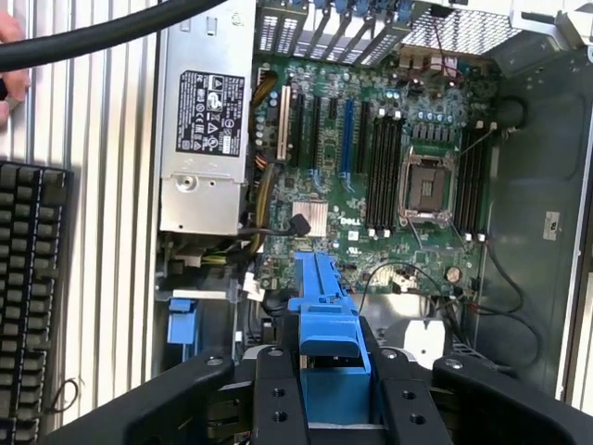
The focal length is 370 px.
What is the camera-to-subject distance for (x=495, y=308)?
1.554 ft

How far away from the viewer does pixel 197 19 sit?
0.284 meters

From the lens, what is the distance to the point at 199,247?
0.405 meters

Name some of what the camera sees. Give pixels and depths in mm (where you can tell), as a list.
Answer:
- blue carrier [324, 307]
- keyboard [28, 297]: 413 mm

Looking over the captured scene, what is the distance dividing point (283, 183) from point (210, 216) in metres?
0.170

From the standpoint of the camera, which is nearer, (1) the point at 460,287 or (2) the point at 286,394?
(2) the point at 286,394

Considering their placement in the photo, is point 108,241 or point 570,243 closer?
point 570,243

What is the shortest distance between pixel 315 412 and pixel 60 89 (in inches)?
19.07

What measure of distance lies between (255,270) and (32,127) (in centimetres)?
31.6

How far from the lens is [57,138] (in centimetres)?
43.4

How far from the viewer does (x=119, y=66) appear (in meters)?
0.439

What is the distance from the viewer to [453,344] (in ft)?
1.587

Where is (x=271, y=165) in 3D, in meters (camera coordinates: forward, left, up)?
(0.375, 0.026, 0.063)

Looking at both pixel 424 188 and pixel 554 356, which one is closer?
pixel 554 356

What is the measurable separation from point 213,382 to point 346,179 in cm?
39.2

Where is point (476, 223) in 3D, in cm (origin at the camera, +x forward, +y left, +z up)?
(49.5, -24.7, 0.4)

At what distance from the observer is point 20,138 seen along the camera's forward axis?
16.84 inches

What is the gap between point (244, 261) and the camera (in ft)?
1.285
